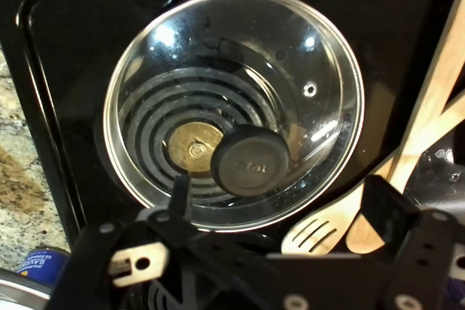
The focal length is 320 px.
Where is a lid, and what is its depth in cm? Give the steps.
Location: (231, 63)
Opposite edges: (103, 115), (362, 115)
Size in pixels = 362 - 103 = 259 px
True size ≈ 20.4 cm
Depth = focal length * true size / size in pixels = 320 * 20.4 / 259 = 25.2 cm
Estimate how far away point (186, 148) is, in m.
0.285
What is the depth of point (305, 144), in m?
0.297
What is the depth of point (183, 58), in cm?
24.3
